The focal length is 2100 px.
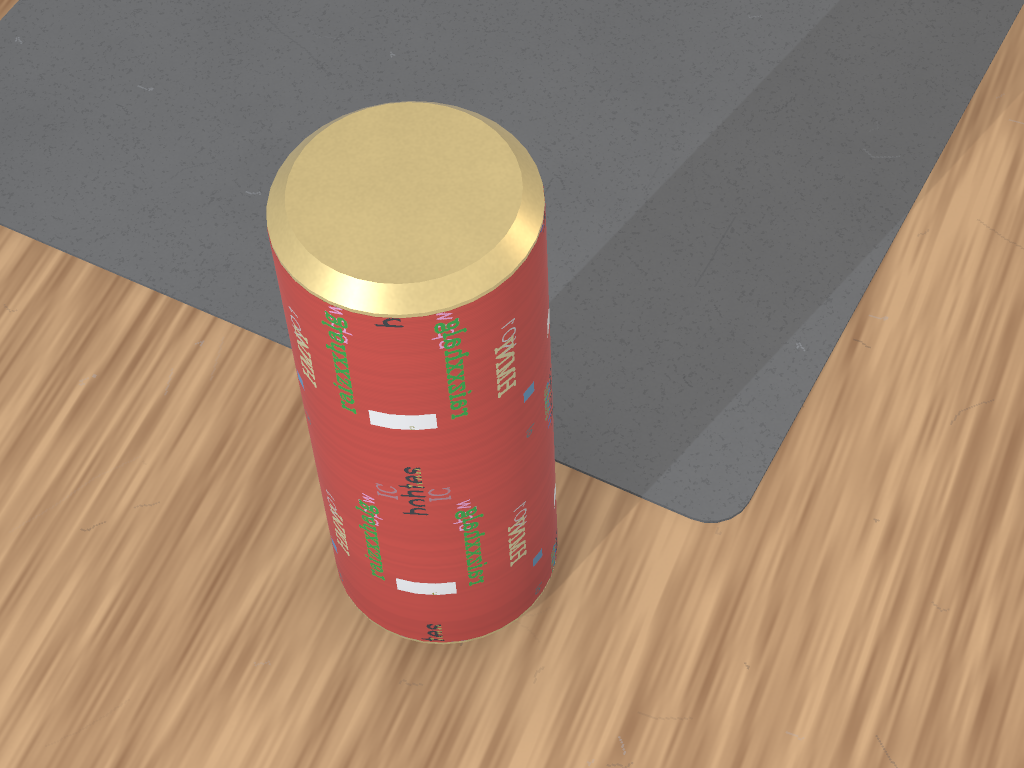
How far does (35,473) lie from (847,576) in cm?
20.1

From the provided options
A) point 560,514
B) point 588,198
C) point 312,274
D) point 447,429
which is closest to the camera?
point 312,274

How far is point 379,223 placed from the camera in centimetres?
39.1

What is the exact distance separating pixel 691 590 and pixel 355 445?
0.110m

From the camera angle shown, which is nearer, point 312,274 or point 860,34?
point 312,274

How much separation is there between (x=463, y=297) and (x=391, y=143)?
0.124 feet

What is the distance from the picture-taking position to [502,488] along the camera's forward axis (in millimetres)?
441

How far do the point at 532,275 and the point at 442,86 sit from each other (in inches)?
8.10

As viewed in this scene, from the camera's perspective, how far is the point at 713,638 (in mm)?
489

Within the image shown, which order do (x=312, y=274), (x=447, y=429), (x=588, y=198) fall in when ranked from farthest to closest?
1. (x=588, y=198)
2. (x=447, y=429)
3. (x=312, y=274)

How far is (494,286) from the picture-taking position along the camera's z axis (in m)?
0.386

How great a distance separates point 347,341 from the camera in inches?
15.50

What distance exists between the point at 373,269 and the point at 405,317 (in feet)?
0.035

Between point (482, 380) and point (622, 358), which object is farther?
point (622, 358)

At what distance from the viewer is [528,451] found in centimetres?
44.0

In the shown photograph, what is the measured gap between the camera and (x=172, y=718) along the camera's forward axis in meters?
0.482

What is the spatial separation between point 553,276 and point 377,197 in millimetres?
161

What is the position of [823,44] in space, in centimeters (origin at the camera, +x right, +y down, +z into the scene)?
(8.9, -9.7, 59.6)

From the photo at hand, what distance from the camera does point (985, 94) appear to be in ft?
1.917

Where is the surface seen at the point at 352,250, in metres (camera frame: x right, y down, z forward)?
(-0.029, -0.025, 0.387)

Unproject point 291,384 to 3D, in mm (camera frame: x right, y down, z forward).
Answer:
(-56, 0, 535)

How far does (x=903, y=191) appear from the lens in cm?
56.4
